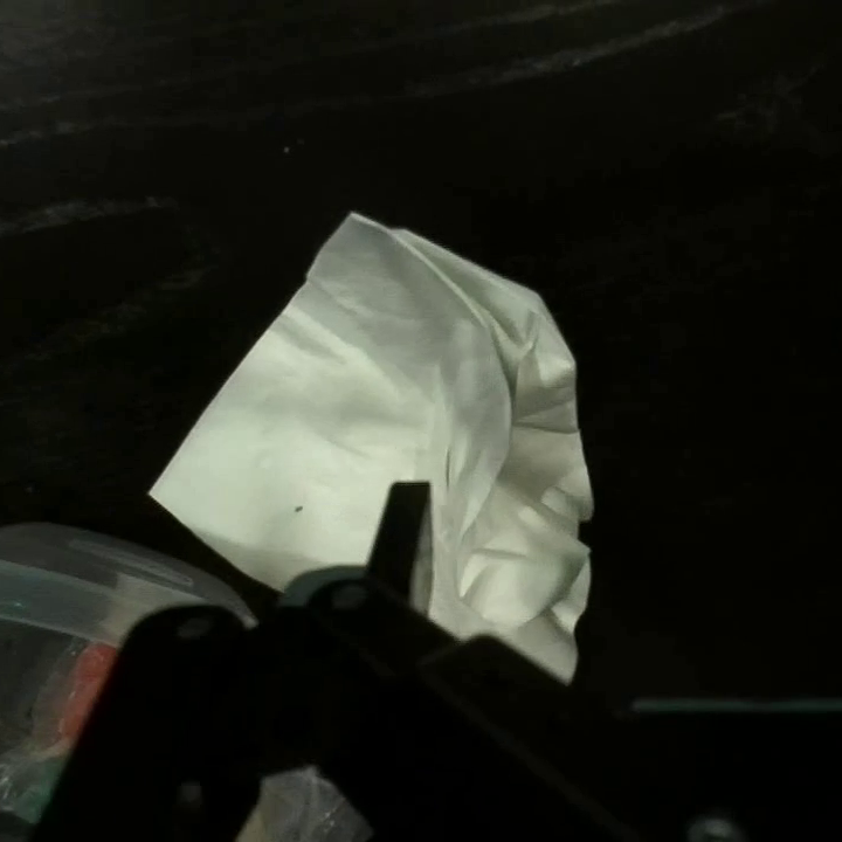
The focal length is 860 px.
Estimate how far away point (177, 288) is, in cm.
26.8
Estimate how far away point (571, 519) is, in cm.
29.8
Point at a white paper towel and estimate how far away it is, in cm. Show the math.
Position in the image: (404, 378)
Edges: (233, 374), (590, 490)
Apparent size = sqrt((590 - 233)**2 + (490 - 374)**2) = 375 px
Actual size ~ 12.8 cm
Depth = focal length * actual size / apparent size = 860 * 12.8 / 375 = 29.4 cm
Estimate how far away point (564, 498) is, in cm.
29.7
